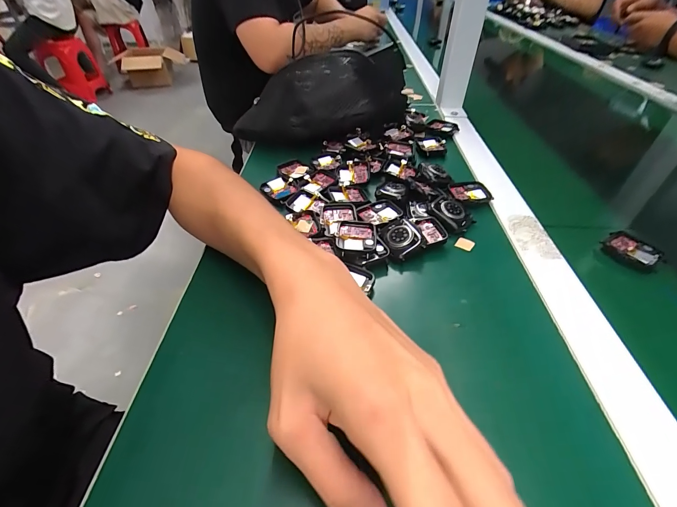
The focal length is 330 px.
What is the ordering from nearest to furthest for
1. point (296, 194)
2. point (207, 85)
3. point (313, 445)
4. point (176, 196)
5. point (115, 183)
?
point (313, 445) < point (115, 183) < point (176, 196) < point (296, 194) < point (207, 85)

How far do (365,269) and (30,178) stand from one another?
25.1cm

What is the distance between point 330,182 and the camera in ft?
1.258

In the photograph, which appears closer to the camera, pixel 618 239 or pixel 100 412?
pixel 618 239

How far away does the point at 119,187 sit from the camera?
270mm

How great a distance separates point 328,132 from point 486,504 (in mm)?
410

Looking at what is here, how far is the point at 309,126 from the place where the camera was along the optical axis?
0.438m

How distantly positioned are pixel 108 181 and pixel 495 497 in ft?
1.045

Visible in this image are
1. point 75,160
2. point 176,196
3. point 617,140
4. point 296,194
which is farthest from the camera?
point 617,140

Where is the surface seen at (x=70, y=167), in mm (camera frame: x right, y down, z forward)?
(-196, -63, 238)

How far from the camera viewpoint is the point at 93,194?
0.257 metres

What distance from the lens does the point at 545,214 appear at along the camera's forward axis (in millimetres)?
1453

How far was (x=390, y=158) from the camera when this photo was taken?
40.4 centimetres

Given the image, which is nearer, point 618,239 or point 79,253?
point 79,253

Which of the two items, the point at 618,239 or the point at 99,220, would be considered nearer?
the point at 99,220

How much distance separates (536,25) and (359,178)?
1.241 meters

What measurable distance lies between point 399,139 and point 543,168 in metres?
1.352

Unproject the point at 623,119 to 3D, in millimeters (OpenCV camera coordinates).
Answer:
(932, -438, 1068)

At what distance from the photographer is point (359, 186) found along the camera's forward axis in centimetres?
38.0

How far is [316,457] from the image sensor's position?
0.148m

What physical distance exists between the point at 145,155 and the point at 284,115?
217 mm

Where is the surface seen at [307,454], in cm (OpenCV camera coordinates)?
(-1.4, 9.1, 14.8)

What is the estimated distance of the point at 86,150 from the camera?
0.247 m
